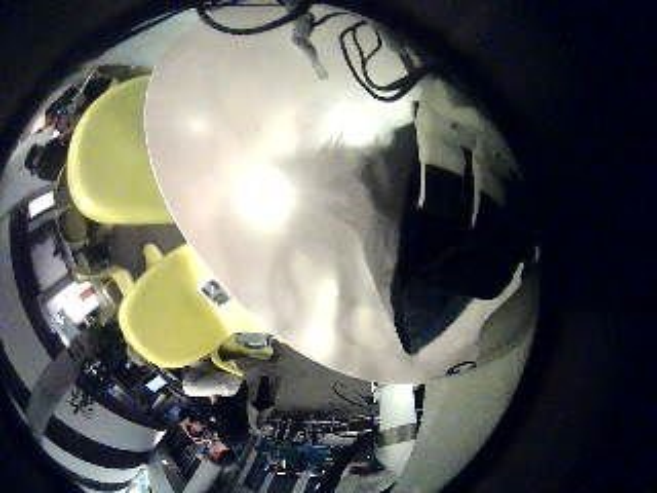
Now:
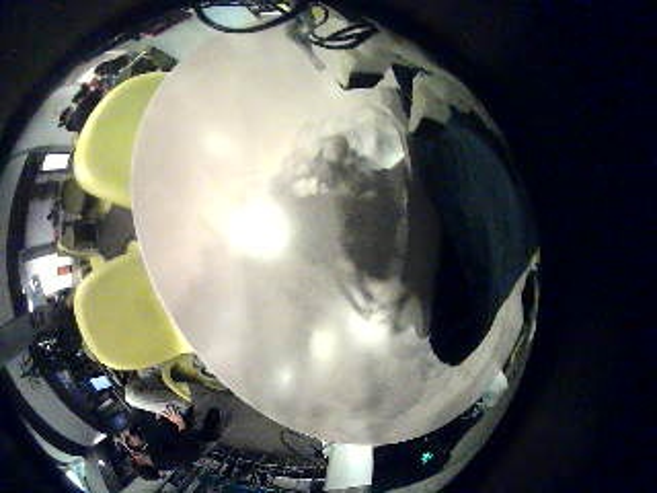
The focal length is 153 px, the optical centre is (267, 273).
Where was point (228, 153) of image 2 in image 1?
[289, 170]
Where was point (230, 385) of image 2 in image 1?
[307, 353]
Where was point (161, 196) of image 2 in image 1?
[217, 215]
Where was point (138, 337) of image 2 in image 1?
[188, 332]
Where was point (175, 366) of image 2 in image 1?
[220, 347]
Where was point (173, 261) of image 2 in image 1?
[248, 271]
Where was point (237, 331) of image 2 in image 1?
[315, 313]
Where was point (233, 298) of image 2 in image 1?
[312, 291]
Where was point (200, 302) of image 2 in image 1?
[281, 298]
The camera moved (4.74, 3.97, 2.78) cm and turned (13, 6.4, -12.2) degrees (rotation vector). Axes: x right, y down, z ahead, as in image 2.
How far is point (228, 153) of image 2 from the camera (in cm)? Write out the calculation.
In image 1: (289, 170)
Lens distortion: too large to triangulate
Estimated depth: about 9.5 cm
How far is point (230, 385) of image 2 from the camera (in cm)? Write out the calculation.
In image 1: (307, 353)
Lens distortion: too large to triangulate
Estimated depth: about 14.7 cm
